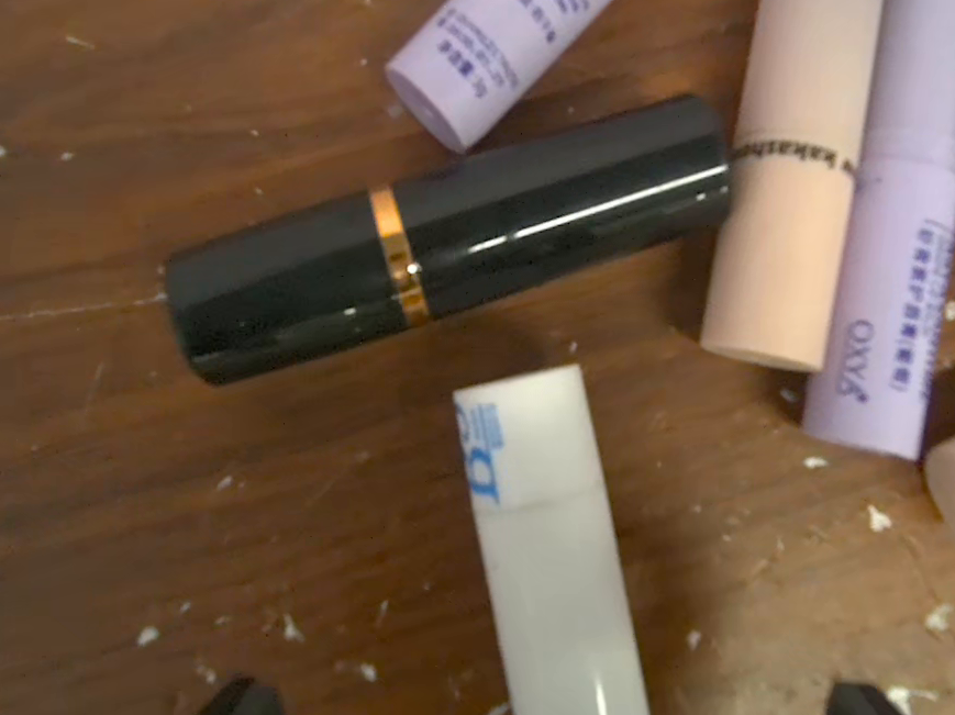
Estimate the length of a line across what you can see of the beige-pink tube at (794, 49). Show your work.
Actual span ≈ 1.8 cm
Edges: (752, 42), (871, 62)
Span in pixels = √((871 - 752)² + (62 - 42)²) = 121 px
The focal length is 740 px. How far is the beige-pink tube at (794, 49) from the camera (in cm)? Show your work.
Depth = focal length × actual span / span in pixels = 740 × 1.8 / 121 = 11.0 cm
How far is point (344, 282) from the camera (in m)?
0.10
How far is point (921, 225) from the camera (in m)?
0.12
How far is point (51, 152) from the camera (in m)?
0.12
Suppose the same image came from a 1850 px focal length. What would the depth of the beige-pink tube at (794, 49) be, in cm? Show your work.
Depth = focal length × actual span / span in pixels = 1850 × 1.8 / 121 = 27.5 cm
